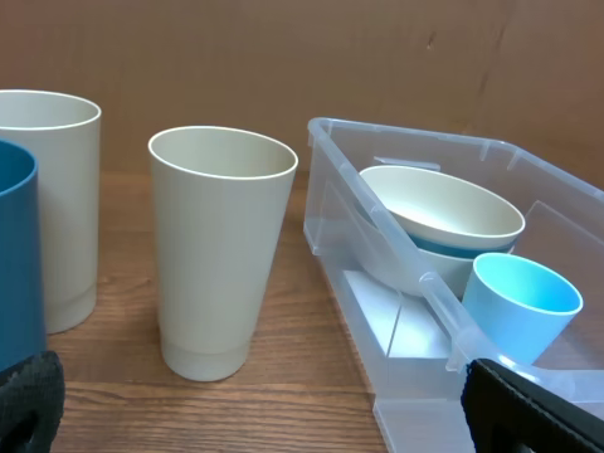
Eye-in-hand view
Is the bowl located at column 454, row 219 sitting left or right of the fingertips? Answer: Right.
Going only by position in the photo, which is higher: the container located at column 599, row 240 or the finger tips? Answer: The container located at column 599, row 240.
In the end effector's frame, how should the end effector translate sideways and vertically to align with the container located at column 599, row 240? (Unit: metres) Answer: Right: 0.320 metres, down: 0.110 metres.
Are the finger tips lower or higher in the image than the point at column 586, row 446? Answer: Higher.
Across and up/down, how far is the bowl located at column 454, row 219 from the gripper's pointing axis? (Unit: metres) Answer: Right: 0.220 metres, down: 0.129 metres.
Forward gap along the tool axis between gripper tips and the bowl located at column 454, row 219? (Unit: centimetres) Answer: 36.3 centimetres.
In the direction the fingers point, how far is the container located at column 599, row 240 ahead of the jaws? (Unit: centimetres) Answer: 27.4 centimetres.
